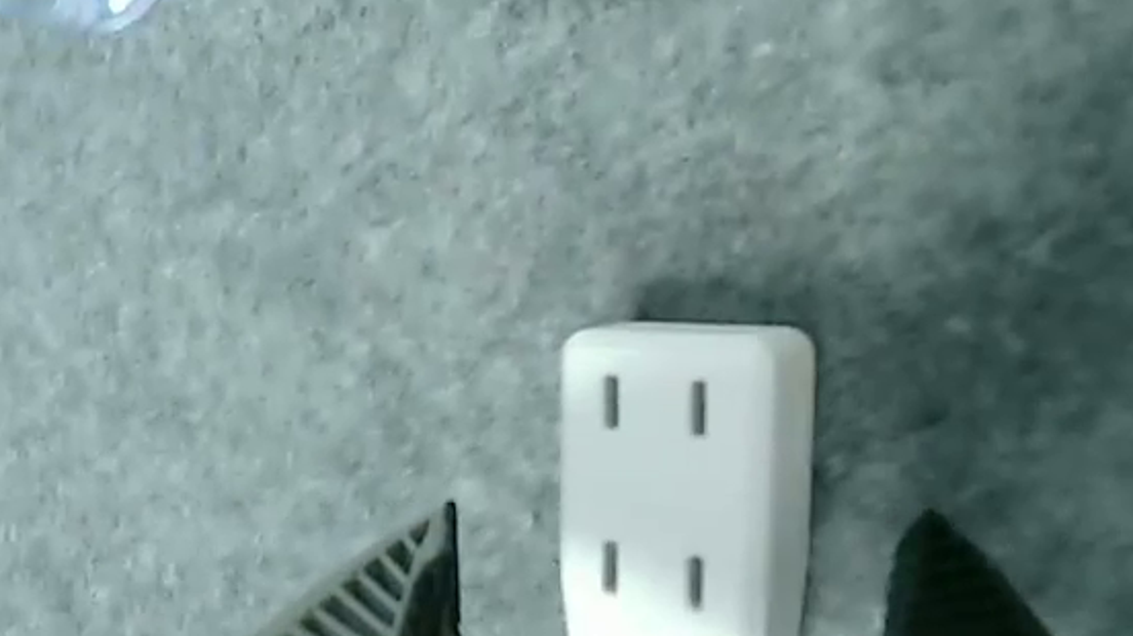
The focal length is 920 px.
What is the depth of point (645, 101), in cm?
14.9
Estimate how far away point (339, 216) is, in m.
0.188
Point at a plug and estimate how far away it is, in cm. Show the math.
Pixel: (686, 417)
Edge pixels: (560, 531), (807, 535)
Size in the image = √((807 − 560)² + (535 − 531)²) = 247 px
Physical size ≈ 3.6 cm
Distance from the camera = focal length × physical size ÷ size in the image = 920 × 3.6 ÷ 247 = 13.4 cm
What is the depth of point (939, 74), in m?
0.125
